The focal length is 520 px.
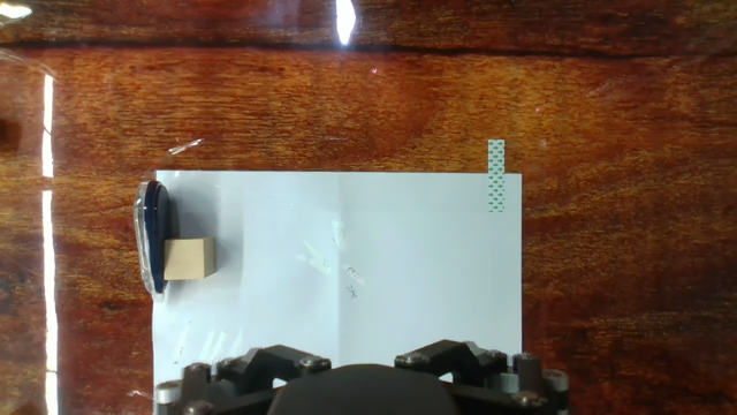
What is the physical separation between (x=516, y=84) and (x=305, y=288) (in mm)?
240

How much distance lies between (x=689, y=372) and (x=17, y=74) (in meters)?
0.597

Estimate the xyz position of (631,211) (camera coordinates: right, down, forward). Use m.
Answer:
(0.213, 0.007, 0.429)

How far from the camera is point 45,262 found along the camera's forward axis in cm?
42.1

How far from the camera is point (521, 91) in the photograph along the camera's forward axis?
42.8 centimetres

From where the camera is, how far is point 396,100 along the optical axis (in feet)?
1.398

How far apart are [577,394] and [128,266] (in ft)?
1.244

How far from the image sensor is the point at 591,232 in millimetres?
428

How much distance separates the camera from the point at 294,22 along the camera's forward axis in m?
0.425

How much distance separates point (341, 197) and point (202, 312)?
0.480 feet

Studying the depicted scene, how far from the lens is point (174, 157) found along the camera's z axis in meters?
0.423

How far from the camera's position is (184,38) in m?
0.423

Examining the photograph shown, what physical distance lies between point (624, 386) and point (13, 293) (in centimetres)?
50.2

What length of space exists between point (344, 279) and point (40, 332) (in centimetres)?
24.8

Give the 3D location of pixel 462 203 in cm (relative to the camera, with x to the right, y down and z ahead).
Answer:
(7.4, 0.0, 42.6)

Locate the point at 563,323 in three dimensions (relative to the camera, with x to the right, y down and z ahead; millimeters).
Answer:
(157, 98, 427)

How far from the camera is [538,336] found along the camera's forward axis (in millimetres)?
427

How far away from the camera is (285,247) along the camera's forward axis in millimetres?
424
